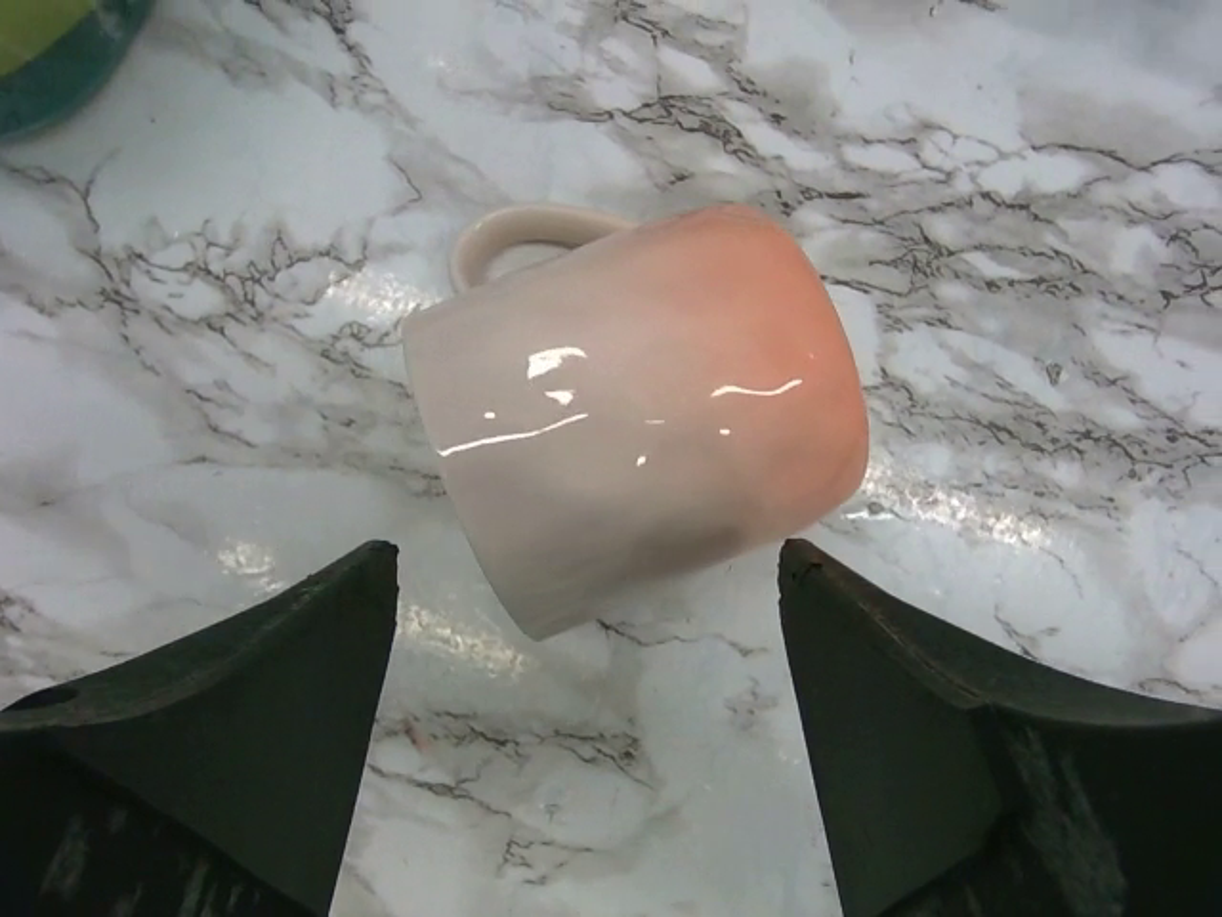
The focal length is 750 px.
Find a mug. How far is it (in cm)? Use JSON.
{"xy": [642, 405], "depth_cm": 14.9}
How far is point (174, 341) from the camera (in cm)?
24.1
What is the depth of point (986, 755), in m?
0.07
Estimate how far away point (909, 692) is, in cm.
8.2
